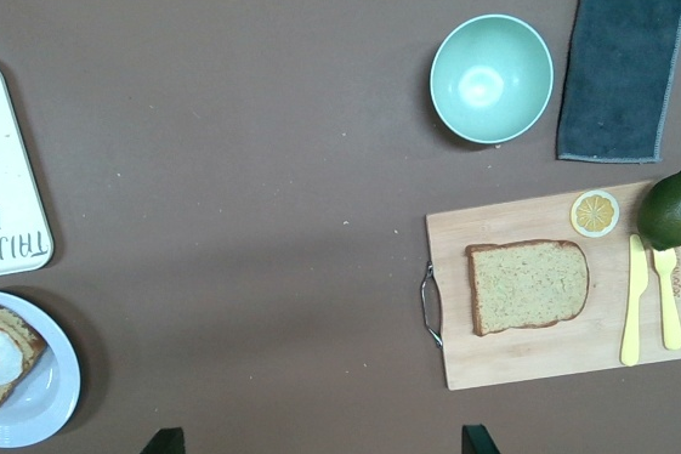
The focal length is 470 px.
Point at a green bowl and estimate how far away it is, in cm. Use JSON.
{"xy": [492, 67], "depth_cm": 54.5}
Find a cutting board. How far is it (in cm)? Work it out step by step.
Location: (580, 345)
Opposite edges: (440, 299), (628, 275)
Size in the image = √((628 - 440)² + (299 - 275)²) = 190 px
True size ≈ 23.9 cm
Depth = focal length × true size / size in the image = 470 × 23.9 / 190 = 59.1 cm
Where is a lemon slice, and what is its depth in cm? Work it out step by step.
Location: (594, 209)
Opposite edges: (594, 189), (594, 237)
Size in the image = 237 - 189 = 48 px
True size ≈ 5.8 cm
Depth = focal length × true size / size in the image = 470 × 5.8 / 48 = 56.8 cm
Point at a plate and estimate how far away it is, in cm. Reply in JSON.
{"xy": [41, 403], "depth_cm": 63.5}
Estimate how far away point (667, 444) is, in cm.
64.3
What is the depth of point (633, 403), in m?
0.632
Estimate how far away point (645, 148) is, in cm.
56.7
